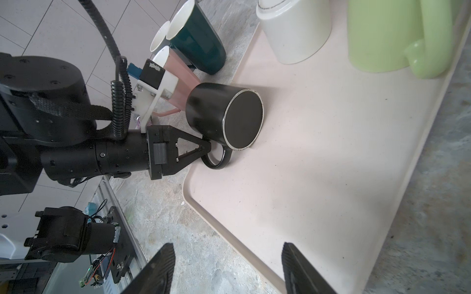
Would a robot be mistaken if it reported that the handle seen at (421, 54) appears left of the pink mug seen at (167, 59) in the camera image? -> yes
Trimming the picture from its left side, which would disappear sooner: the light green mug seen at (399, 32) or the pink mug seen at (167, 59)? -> the pink mug
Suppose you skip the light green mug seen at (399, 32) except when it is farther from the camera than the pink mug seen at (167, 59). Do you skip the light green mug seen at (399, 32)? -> yes
